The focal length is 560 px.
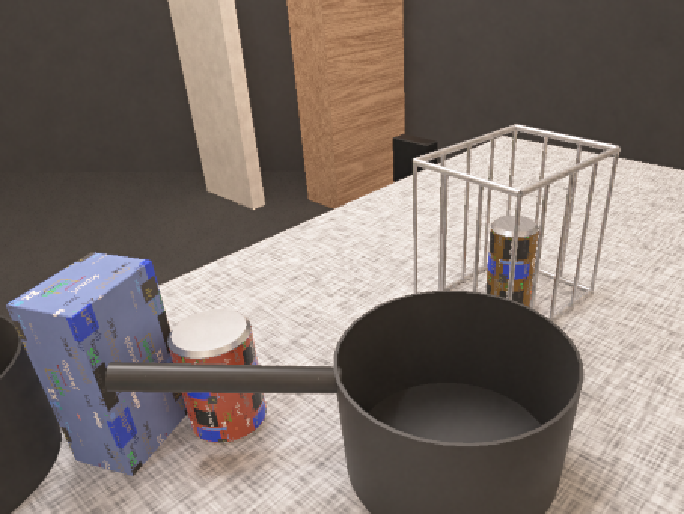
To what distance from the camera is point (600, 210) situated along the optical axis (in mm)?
952

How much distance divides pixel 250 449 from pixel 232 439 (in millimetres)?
20

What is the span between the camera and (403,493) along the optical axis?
0.41 m

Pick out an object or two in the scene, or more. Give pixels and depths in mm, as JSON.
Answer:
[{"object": "can", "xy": [219, 347], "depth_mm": 493}, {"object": "pot", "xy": [433, 392], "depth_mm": 572}, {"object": "box", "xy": [80, 348], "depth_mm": 448}]

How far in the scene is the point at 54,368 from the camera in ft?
1.55

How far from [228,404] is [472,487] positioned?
23.8 centimetres

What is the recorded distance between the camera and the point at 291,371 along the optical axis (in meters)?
0.44

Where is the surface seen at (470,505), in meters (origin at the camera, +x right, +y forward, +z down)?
(0.093, 0.393, 0.180)

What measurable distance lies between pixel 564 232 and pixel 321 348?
1.004 ft

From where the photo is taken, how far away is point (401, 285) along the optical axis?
776 mm

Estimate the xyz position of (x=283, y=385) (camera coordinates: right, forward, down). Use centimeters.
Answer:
(-4.4, 43.5, 9.9)

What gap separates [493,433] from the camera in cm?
51.6

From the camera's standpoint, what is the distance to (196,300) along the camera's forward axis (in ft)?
2.56

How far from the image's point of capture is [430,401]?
0.56 metres
